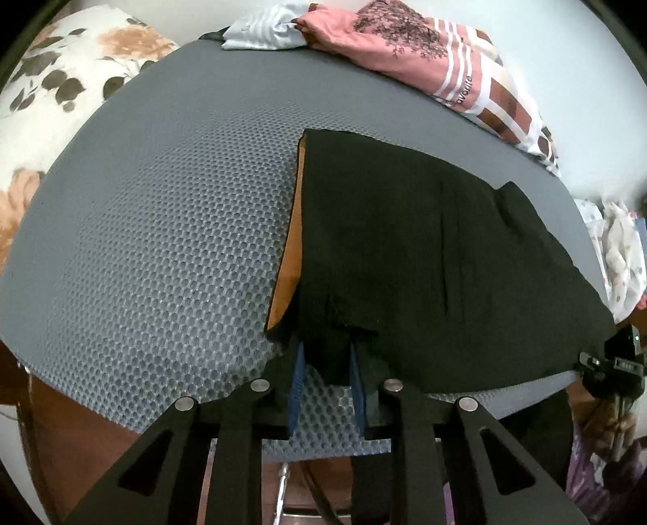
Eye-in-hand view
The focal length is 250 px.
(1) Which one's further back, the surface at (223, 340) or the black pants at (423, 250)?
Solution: The black pants at (423, 250).
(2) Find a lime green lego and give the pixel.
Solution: No lime green lego in view.
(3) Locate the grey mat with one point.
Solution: (161, 242)
